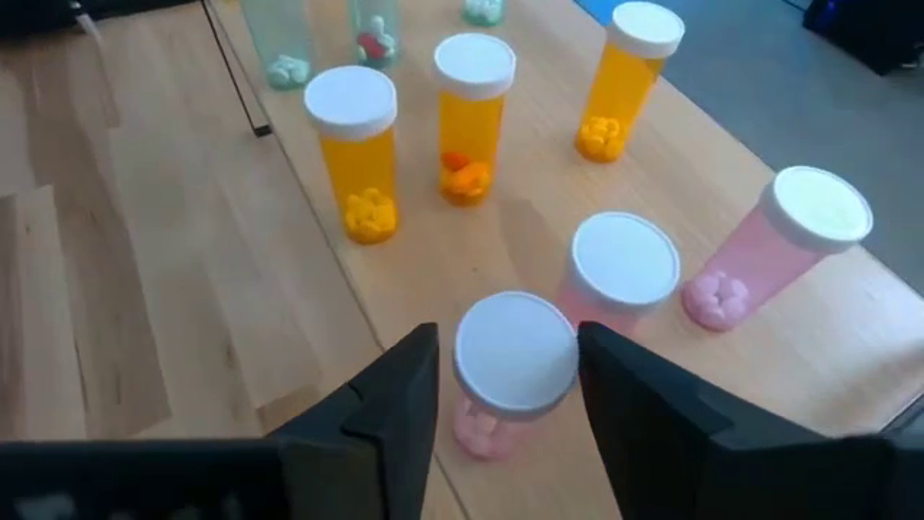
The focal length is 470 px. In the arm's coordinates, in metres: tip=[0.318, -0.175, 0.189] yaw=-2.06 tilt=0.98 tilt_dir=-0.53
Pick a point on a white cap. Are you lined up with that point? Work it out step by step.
White cap: pixel (514, 358)
Spot straight below the gripper: (516, 339)
Gap right in the image ≈ -0.002 m
Gap up in the image ≈ -0.009 m
Image right, in the arm's axes = (cos(yaw), sin(yaw)) = (cos(-2.06), sin(-2.06)) = (-0.470, -0.883)
Image up, in the arm's axes = (-sin(yaw), cos(yaw)) = (0.883, -0.470)
Move = gap right × image right + gap up × image up = -0.002 × (-0.470, -0.883) + (-0.009) × (0.883, -0.470) = (-0.007, 0.006) m
New position = tip + move = (0.318, -0.175) + (-0.007, 0.006) = (0.311, -0.169) m
Distance to move = √((-0.007)² + 0.006²) = 0.009 m
Lined up (within 0.02 m)? 0.009 < 0.02, so yes
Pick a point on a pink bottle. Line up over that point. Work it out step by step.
Pink bottle: pixel (810, 218)
Spot straight below the gripper: (516, 339)
Gap right in the image ≈ 0.089 m
Gap up in the image ≈ 0.041 m
Image right, in the arm's axes = (cos(yaw), sin(yaw)) = (cos(-2.06), sin(-2.06)) = (-0.470, -0.883)
Image up, in the arm's axes = (-sin(yaw), cos(yaw)) = (0.883, -0.470)
Move = gap right × image right + gap up × image up = 0.089 × (-0.470, -0.883) + 0.041 × (0.883, -0.470) = (-0.006, -0.098) m
New position = tip + move = (0.318, -0.175) + (-0.006, -0.098) = (0.312, -0.273) m
Distance to move = √((-0.006)² + (-0.098)²) = 0.098 m
Lined up to begin with (within 0.02 m)? 0.098 ≥ 0.02, so no
